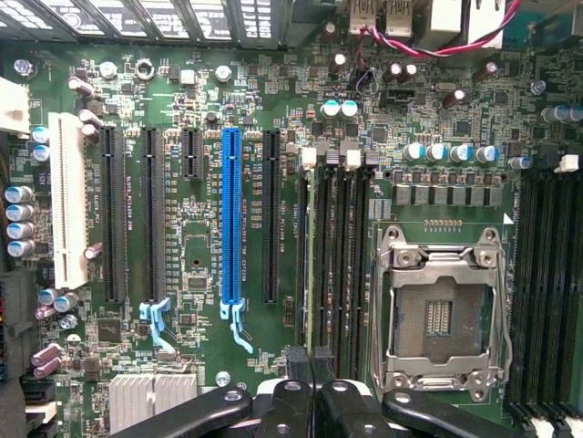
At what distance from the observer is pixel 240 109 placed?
189 millimetres

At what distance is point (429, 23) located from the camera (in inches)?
6.47

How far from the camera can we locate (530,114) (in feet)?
0.650

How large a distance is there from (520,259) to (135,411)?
0.753 feet

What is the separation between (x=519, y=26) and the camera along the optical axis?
18.6cm

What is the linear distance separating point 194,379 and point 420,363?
0.416 ft

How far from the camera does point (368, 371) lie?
204 mm

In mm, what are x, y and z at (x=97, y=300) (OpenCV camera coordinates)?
(-105, 42, 194)

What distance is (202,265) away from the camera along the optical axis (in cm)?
19.5

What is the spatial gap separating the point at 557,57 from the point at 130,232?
0.253 meters

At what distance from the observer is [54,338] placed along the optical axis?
19.4 centimetres

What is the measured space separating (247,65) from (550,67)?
0.549 ft

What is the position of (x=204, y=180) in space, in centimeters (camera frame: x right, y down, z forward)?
(-4.6, -2.3, 19.1)

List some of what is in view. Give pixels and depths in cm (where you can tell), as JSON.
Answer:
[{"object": "white slot latches", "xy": [310, 158], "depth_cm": 17.8}, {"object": "motherboard", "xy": [192, 366], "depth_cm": 20.0}, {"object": "empty CPU socket", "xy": [439, 311], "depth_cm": 20.3}, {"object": "ram", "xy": [311, 265]}]

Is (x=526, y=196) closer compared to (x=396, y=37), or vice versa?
(x=396, y=37)

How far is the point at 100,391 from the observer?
0.649 ft
